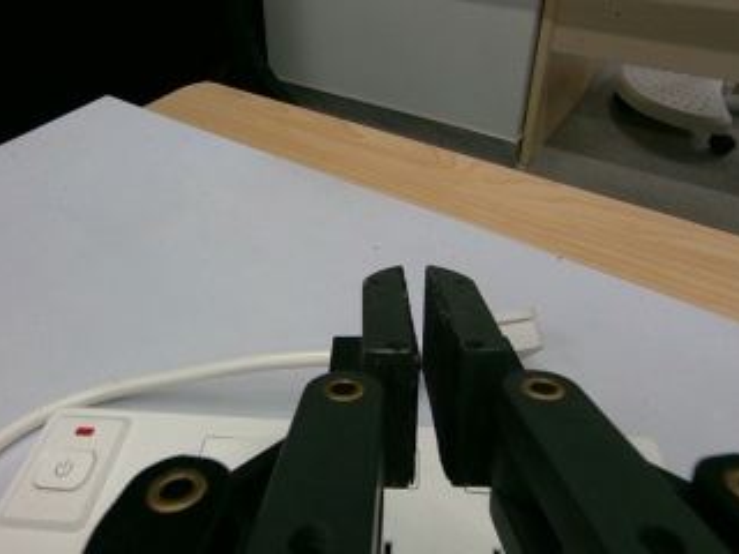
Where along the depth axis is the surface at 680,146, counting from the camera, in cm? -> About 143.5 cm.
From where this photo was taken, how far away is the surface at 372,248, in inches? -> Approximately 10.8 in.
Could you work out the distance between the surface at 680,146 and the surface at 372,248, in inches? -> Roughly 59.4 in.
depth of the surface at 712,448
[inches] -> 7.3 in from the camera.
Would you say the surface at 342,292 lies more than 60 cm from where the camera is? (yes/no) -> no
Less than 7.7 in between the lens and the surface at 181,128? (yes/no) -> no
